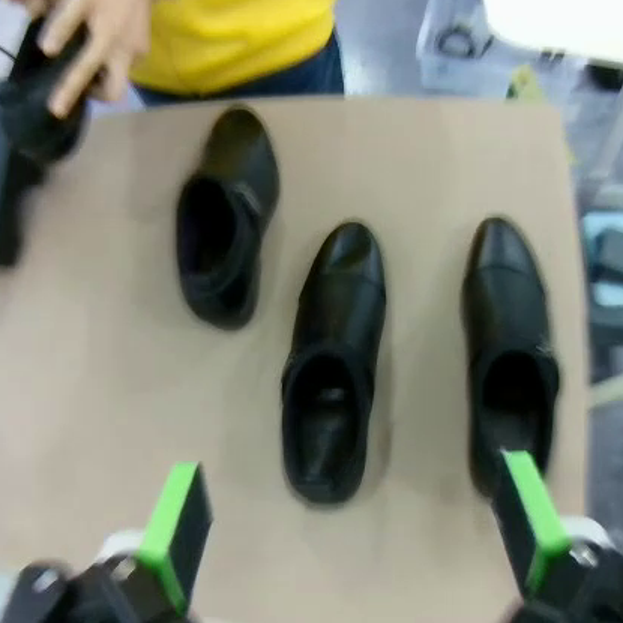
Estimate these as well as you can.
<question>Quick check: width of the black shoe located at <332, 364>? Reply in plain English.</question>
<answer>7.0 cm wide.</answer>
